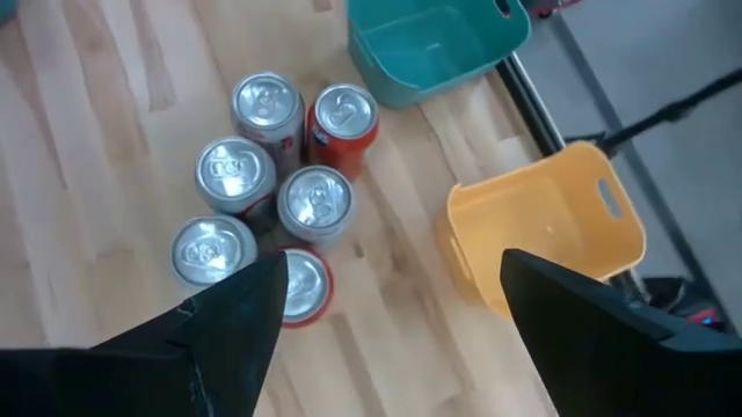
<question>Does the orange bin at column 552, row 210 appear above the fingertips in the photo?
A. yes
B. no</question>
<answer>A</answer>
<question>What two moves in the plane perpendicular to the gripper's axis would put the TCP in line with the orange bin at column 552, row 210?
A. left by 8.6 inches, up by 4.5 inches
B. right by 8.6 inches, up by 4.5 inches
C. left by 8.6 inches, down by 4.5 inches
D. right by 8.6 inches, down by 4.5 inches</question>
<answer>D</answer>
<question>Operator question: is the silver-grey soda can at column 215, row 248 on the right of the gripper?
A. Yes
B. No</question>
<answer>B</answer>
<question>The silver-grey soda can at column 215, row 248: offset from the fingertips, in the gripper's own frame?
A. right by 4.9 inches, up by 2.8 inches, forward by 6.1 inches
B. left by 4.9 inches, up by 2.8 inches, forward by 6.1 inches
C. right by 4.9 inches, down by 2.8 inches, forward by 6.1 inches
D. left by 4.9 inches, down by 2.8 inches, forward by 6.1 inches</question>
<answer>D</answer>
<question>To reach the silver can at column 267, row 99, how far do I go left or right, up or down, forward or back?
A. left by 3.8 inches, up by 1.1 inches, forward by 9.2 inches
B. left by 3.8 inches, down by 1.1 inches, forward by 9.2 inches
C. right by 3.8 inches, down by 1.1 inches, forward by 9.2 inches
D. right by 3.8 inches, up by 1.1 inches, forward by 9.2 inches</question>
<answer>A</answer>
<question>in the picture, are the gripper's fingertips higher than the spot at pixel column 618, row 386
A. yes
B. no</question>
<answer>A</answer>
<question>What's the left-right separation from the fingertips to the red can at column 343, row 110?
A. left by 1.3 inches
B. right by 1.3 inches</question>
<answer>A</answer>
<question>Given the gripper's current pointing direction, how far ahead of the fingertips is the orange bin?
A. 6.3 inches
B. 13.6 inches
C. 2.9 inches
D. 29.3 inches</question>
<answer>B</answer>
